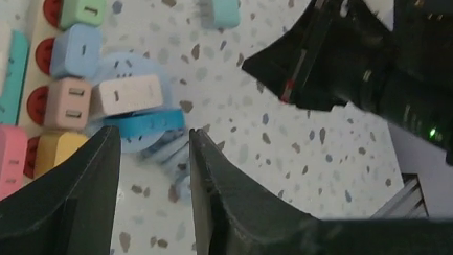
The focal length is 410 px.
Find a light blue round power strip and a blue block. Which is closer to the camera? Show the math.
Light blue round power strip: pixel (117, 65), depth ≈ 40.3 cm
Blue block: pixel (75, 59), depth ≈ 32.9 cm
Depths: 32.9 < 40.3
Closer: blue block
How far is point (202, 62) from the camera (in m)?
0.505
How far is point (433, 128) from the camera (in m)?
0.263
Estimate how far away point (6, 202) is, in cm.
8.3
